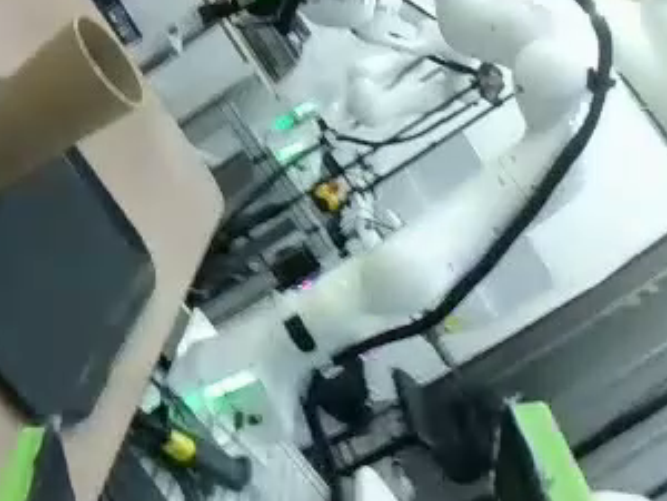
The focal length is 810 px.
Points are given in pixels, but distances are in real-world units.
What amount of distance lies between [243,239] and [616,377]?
214.4 centimetres

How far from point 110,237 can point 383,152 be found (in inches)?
69.92

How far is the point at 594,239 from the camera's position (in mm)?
3992

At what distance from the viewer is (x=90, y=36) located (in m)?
0.606

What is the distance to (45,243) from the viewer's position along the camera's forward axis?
2.219 feet

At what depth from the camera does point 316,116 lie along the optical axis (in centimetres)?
235.8

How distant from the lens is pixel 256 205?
2.328m

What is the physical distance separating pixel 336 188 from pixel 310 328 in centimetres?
137.4

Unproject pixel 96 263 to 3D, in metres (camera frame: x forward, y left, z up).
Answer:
(0.744, 0.223, -0.015)

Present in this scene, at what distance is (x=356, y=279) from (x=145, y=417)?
1.087 feet

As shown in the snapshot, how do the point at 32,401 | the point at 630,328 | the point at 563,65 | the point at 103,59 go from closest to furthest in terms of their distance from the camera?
the point at 32,401, the point at 103,59, the point at 563,65, the point at 630,328

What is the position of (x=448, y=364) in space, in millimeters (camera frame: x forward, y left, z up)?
(3734, -533, -534)

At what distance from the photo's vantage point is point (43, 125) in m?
0.568

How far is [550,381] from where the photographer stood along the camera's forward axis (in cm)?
390.2

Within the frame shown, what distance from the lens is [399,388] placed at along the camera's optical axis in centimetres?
297.6

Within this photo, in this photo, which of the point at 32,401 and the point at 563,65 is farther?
the point at 563,65

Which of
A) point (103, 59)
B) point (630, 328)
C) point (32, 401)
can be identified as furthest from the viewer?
point (630, 328)

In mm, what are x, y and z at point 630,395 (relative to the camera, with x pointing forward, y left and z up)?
(3559, -1372, -691)

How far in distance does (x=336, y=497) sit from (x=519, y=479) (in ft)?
3.906

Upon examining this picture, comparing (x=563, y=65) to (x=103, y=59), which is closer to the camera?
(x=103, y=59)

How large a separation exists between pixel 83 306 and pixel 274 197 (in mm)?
1645

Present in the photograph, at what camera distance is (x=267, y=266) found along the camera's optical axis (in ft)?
7.965
